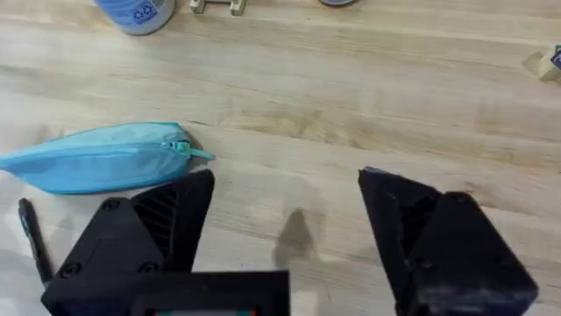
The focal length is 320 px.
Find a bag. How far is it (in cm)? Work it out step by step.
Location: (96, 158)
Opposite edges: (12, 173), (192, 146)
Size in pixels = sqrt((192 - 12)**2 + (173 - 146)**2) = 182 px
True size ~ 23.0 cm
Depth = focal length * true size / size in pixels = 320 * 23.0 / 182 = 40.4 cm
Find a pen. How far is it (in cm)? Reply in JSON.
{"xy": [34, 242], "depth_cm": 43.2}
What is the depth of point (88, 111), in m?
0.49
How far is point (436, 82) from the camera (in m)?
0.42
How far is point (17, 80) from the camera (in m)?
0.53
